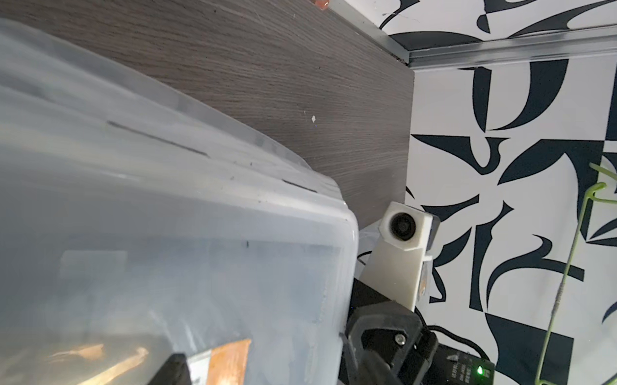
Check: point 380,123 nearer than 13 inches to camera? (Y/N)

N.

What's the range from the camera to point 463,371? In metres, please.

0.282 metres.

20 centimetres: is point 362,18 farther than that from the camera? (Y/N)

Y.

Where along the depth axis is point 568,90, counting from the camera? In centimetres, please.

62.0 centimetres.

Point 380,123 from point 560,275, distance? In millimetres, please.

429 millimetres.

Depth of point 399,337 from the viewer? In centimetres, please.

22.7 centimetres.

